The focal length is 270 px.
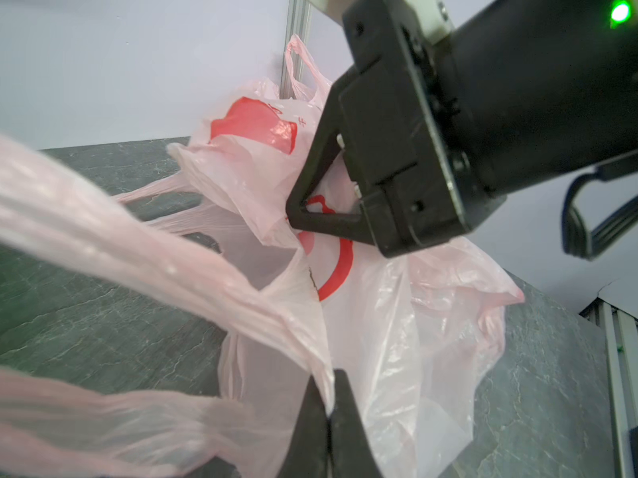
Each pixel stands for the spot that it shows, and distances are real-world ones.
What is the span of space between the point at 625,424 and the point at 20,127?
0.810m

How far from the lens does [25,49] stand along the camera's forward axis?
1.175ft

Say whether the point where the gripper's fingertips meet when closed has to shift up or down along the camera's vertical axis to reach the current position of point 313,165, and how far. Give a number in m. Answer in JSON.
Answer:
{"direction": "up", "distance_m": 0.078}

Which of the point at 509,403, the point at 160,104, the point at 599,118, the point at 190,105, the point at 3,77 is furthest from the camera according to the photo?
the point at 190,105

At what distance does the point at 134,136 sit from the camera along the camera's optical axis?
494 millimetres

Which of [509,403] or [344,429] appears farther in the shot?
[509,403]

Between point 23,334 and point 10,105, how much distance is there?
0.353 m

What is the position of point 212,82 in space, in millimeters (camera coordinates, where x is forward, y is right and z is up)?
(547, -217, 301)

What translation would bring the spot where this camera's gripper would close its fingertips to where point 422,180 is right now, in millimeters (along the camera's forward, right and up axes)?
(-23, 27, 64)

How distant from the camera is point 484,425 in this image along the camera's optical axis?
23.2cm

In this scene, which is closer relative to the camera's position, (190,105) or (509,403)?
(509,403)

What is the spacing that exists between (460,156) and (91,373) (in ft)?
0.866

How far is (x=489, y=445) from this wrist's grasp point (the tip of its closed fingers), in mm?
216

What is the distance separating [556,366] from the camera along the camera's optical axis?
0.983 feet

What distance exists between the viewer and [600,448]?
0.240 metres

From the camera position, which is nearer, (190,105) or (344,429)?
(344,429)

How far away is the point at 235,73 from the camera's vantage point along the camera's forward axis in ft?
1.885

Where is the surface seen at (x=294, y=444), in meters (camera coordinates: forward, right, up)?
(0.061, -0.006, -0.043)

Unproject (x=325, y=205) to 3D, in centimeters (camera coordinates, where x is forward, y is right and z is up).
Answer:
(12.3, 0.3, 1.5)

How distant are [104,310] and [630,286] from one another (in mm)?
673

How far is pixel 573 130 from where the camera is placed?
0.060 meters

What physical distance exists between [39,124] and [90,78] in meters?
0.097

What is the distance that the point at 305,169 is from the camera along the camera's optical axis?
0.381 feet

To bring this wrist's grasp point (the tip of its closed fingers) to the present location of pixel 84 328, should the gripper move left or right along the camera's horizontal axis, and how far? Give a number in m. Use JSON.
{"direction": "left", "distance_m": 0.191}

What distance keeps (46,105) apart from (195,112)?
22.4cm

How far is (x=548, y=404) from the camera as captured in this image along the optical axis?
0.859ft

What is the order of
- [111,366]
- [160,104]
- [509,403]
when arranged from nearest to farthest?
[111,366]
[509,403]
[160,104]
